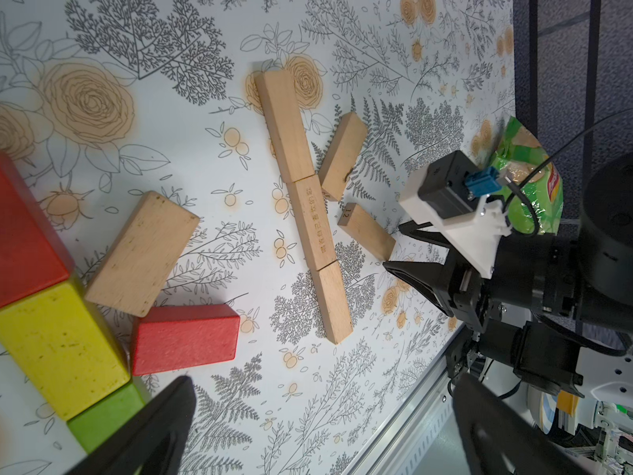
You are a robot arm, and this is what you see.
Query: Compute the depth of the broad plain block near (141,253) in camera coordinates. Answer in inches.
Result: It's 5.6 inches away.
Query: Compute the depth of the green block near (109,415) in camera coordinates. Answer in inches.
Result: It's 5.5 inches away.
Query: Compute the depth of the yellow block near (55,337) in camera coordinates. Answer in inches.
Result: It's 4.9 inches away.
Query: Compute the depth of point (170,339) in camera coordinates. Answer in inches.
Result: It's 6.1 inches away.
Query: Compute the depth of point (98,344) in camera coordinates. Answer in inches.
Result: It's 5.3 inches away.
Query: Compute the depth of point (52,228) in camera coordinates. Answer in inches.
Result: It's 5.4 inches away.
